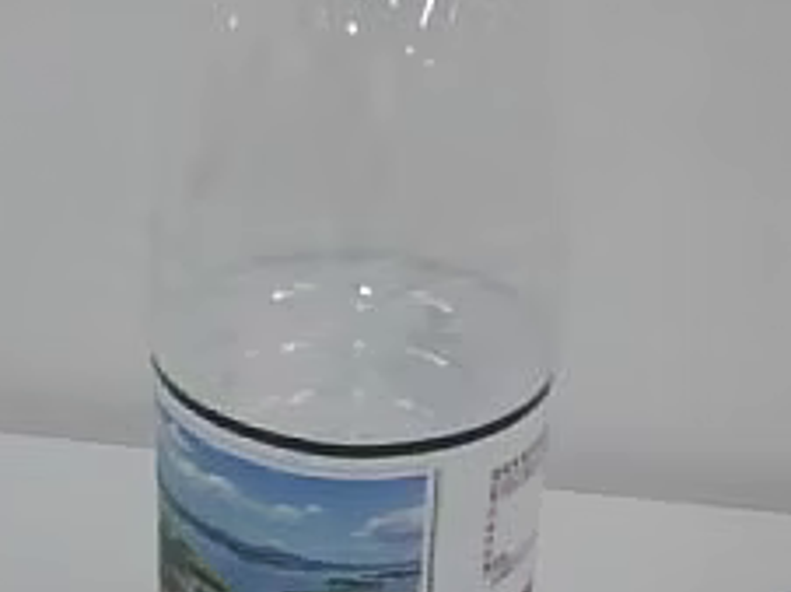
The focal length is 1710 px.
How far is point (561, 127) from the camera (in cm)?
44.3
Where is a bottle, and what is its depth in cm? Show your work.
Location: (358, 225)
Edge pixels: (155, 359), (551, 359)
Apparent size = 551 - 155 = 396 px
True size ≈ 5.9 cm
Distance from the camera = focal length · true size / apparent size = 1710 · 5.9 / 396 = 25.5 cm
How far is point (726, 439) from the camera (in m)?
0.48
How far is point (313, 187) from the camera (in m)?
0.24
